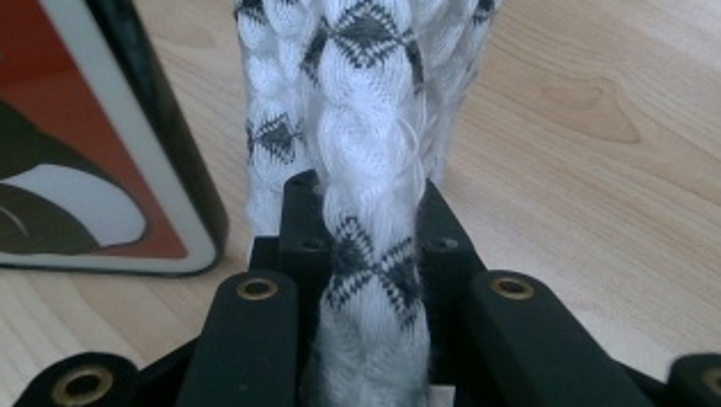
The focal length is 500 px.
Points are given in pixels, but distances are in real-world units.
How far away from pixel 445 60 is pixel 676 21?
0.164 meters

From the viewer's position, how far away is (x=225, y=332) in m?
0.063

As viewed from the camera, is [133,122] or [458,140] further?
[458,140]

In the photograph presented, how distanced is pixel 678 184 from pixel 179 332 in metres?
0.184

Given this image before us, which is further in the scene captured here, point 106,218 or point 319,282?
point 106,218

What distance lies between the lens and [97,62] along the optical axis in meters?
0.098

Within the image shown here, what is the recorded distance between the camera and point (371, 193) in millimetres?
75

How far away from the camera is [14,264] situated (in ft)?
0.590

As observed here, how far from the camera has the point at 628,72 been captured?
0.645 feet

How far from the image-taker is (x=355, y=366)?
0.074m

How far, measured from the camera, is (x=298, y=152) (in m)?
0.101

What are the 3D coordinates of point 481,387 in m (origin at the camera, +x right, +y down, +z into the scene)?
(0.017, 0.026, 0.072)

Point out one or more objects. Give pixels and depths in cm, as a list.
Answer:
- white diamond-patterned cloth (369, 49): 7.4 cm

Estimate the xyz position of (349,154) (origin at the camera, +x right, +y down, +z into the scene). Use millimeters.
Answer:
(-2, -7, 75)

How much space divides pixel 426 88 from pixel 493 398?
4.9 cm

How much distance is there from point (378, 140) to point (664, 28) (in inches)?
7.11

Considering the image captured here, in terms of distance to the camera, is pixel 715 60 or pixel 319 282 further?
pixel 715 60

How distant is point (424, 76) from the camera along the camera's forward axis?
8.3 centimetres
